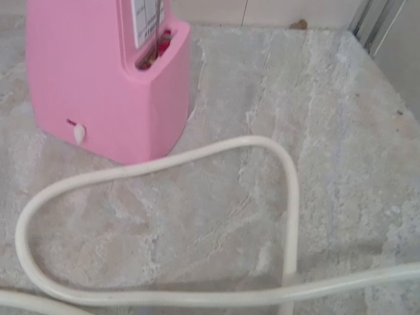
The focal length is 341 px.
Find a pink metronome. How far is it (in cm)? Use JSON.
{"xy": [107, 19], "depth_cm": 19.2}
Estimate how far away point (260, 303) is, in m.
0.181
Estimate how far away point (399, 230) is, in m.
0.233
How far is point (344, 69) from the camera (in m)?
0.359
